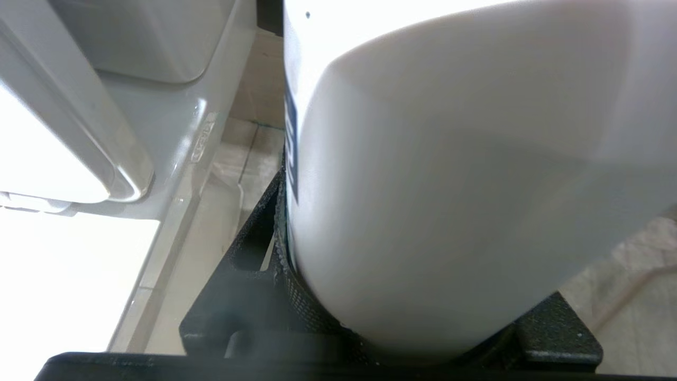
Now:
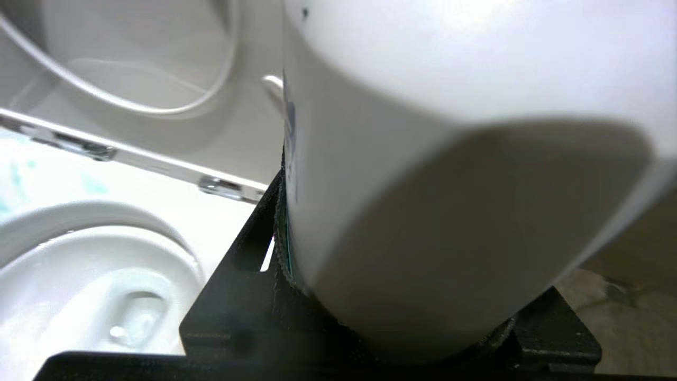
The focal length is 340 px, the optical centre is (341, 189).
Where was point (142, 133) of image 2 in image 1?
out of view
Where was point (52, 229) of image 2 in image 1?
out of view
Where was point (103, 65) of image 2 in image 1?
out of view
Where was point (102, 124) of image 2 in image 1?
out of view
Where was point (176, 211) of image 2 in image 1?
out of view
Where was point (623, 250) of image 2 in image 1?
out of view
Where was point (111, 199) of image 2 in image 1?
out of view
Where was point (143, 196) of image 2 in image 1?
out of view
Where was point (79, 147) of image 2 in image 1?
out of view
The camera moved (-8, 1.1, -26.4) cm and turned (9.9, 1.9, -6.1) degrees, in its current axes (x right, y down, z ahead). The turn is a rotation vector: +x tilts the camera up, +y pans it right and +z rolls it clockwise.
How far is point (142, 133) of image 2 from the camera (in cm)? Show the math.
In image 1: out of view, so can't triangulate
Estimated depth ~ 39.0 cm
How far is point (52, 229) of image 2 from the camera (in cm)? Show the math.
In image 1: out of view, so can't triangulate
Estimated depth ~ 42.6 cm
